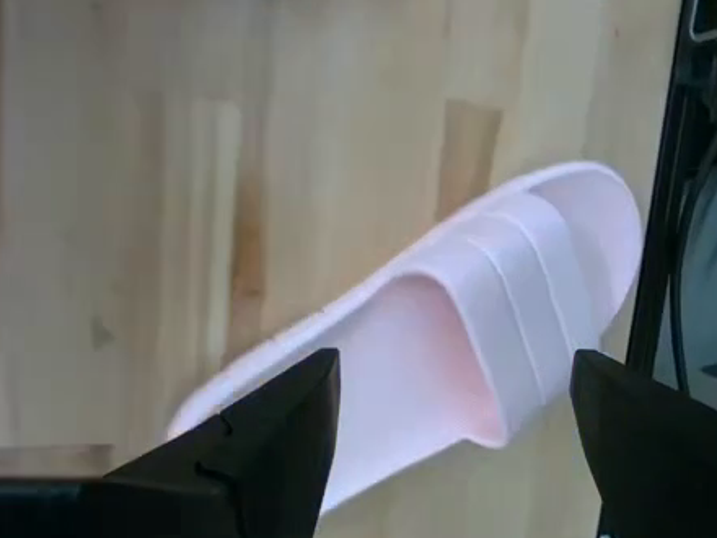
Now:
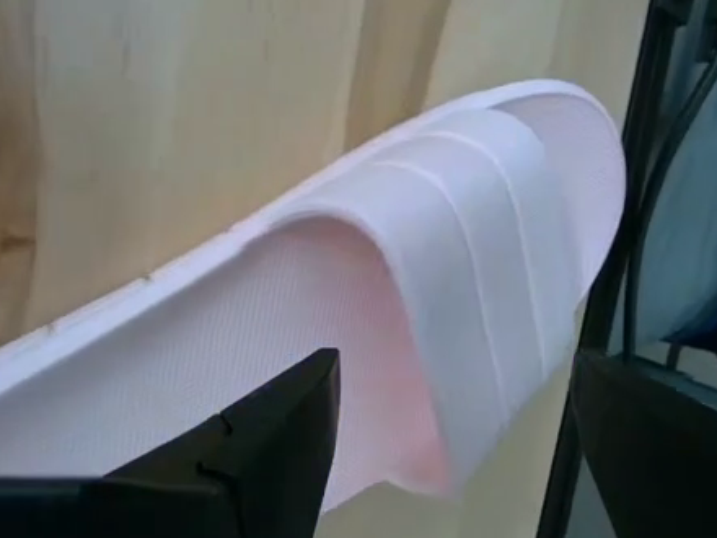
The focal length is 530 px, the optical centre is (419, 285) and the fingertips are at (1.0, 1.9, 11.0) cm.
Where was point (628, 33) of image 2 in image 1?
[650, 108]
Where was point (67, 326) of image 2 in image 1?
[280, 340]
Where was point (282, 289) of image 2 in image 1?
[400, 320]
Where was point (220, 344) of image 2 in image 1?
[364, 350]
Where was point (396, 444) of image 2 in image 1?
[473, 415]
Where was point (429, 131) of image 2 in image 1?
[486, 211]
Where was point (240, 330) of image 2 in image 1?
[375, 340]
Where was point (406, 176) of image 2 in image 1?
[468, 247]
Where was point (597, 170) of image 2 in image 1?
[617, 225]
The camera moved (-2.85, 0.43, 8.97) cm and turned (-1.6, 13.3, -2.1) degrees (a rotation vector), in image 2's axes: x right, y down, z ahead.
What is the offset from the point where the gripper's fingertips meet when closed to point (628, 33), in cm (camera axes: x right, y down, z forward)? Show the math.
Match in image 1: (650, 108)
Lens distortion: small
Without the rotation = (650, 108) rotated by (1.6, -13.3, 2.1) degrees = (522, 110)
Shift in x = 522 - 628 = -106 px
Pixels from centre = 522 - 419 = 103 px
Depth = (focal length · move right - pixels from centre · move ahead) / shift = (530 · (-2.85) - 103 · 8.97) / (-106) = (-1510.5 - 923.91) / (-106) = -2434.41 / (-106) = 23.0 cm
Right of the camera = (x - centre x) · depth / focal length = (628 - 419) · 23.0 / 530 = 9.1 cm
Down from the camera = (y - centre y) · depth / focal length = (33 - 285) · 23.0 / 530 = -10.9 cm
From the fingertips = (right, down, depth) - fingertips = (9.1, -10.9, 23.0) - (1.0, 1.9, 11.0) = (8.1, -12.8, 12.0) cm
Would closing now pinch that exact spot? no
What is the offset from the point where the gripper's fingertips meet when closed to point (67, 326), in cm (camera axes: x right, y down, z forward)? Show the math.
Match in image 1: (280, 340)
Lens distortion: small
Without the rotation = (280, 340) rotated by (1.6, -13.3, 2.1) degrees = (136, 322)
Shift in x = 136 - 67 = 69 px
Pixels from centre = 136 - 419 = -283 px
Depth = (focal length · move right - pixels from centre · move ahead) / shift = (530 · (-2.85) - (-283) · 8.97) / 69 = (-1510.5 - (-2538.51)) / 69 = 1028.01 / 69 = 14.9 cm
Right of the camera = (x - centre x) · depth / focal length = (67 - 419) · 14.9 / 530 = -9.9 cm
Down from the camera = (y - centre y) · depth / focal length = (326 - 285) · 14.9 / 530 = 1.2 cm
From the fingertips = (right, down, depth) - fingertips = (-9.9, 1.2, 14.9) - (1.0, 1.9, 11.0) = (-10.9, -0.7, 3.9) cm
Would closing now pinch that exact spot? no
